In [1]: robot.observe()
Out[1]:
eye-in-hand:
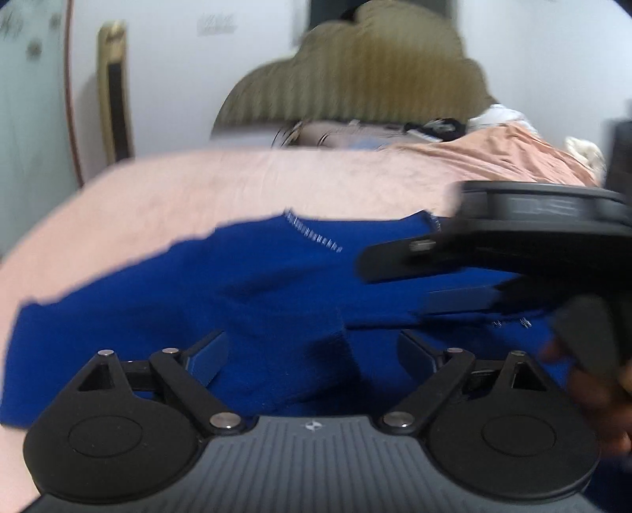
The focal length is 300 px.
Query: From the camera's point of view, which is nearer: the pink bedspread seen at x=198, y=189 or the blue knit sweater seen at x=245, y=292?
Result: The blue knit sweater
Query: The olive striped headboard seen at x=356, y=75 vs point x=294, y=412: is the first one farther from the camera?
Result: Yes
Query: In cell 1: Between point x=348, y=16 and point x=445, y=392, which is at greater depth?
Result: Point x=348, y=16
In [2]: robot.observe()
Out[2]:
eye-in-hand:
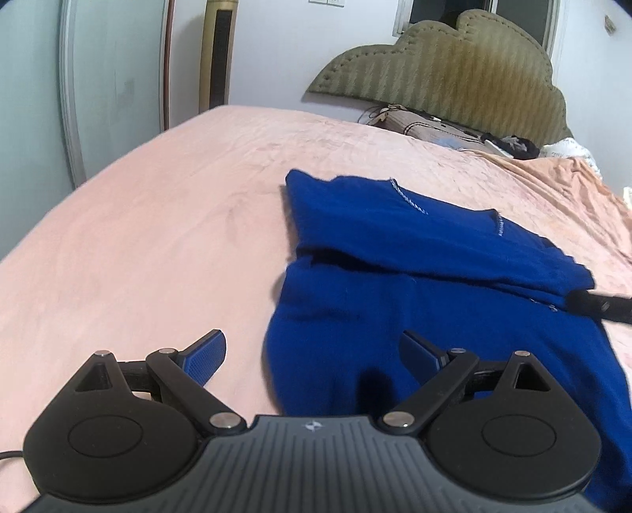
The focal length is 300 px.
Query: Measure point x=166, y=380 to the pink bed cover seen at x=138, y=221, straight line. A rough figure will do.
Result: 21 centimeters
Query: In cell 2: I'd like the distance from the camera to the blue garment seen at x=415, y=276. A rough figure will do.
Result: 23 centimeters
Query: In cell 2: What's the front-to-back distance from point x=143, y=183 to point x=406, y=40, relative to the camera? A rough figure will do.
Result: 84 centimeters
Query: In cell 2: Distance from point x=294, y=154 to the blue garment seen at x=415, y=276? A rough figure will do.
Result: 27 centimeters
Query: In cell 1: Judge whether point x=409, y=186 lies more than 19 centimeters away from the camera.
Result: Yes
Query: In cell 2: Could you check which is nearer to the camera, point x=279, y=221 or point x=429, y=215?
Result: Point x=279, y=221
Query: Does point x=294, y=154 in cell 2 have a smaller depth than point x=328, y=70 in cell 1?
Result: Yes
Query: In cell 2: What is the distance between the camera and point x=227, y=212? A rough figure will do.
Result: 26 centimeters
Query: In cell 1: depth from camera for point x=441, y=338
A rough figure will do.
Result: 18 centimeters
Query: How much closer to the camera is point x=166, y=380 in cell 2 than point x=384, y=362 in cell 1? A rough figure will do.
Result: 9 centimeters
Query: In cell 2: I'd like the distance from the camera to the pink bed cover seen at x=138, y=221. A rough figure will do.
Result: 23 centimeters
